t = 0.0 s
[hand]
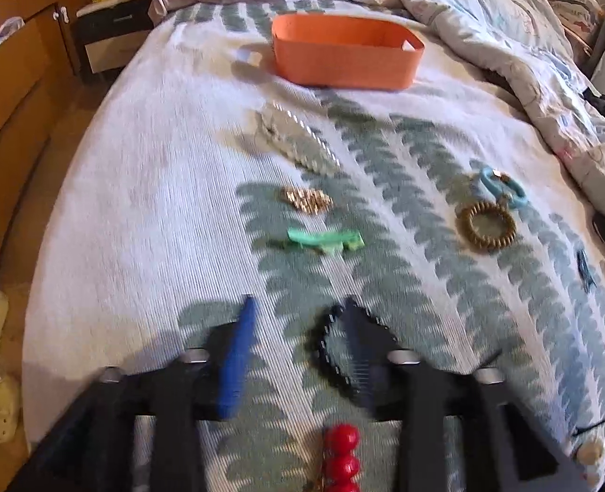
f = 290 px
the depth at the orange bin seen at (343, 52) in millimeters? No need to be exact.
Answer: 281mm or so.
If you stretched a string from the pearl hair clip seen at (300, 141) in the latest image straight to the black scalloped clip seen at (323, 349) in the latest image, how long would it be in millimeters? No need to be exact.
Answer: It's about 177mm.
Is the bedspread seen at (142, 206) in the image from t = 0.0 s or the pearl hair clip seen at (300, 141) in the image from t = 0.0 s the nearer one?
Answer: Going with the bedspread.
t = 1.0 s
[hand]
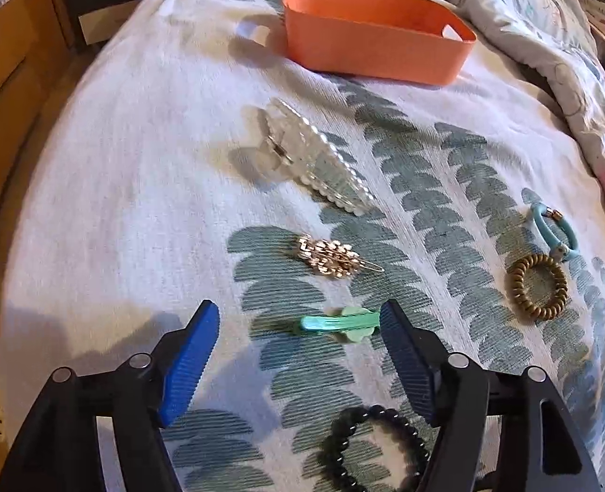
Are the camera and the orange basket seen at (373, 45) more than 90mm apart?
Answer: yes
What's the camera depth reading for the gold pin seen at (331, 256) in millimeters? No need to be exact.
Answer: The gold pin seen at (331, 256) sits about 169mm away.
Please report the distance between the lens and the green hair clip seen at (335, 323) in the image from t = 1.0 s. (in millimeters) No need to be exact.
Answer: I'd say 149mm.
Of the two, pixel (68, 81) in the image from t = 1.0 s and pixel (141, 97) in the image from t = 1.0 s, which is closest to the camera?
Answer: Should be pixel (141, 97) in the image from t = 1.0 s.
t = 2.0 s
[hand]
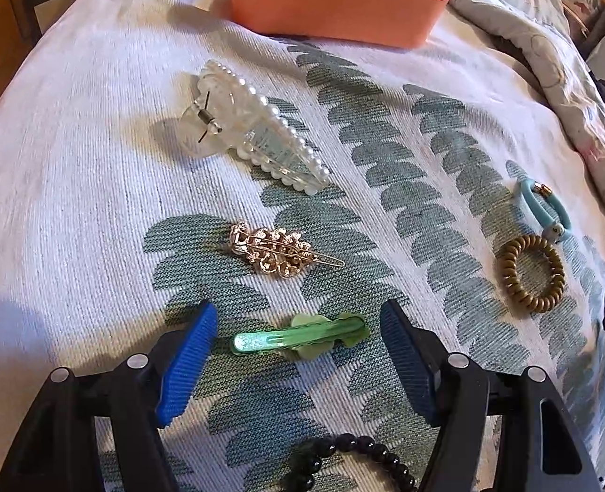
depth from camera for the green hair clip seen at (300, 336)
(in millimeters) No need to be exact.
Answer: Depth: 114mm.
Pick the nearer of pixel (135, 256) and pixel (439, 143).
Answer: The nearer one is pixel (135, 256).
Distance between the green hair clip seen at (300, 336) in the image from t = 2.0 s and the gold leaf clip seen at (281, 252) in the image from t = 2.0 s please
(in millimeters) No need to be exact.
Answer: 38mm
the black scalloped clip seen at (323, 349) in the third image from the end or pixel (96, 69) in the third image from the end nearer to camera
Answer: The black scalloped clip seen at (323, 349) in the third image from the end is closest.
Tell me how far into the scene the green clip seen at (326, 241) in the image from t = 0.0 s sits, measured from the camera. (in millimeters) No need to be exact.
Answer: Approximately 213mm.
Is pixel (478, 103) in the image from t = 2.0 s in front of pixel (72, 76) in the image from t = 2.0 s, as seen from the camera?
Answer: no
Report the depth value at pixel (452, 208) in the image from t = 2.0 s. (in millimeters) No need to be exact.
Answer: The camera is 166mm from pixel (452, 208) in the image from t = 2.0 s.
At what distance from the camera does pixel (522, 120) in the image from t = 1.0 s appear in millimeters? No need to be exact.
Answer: Looks like 265mm.
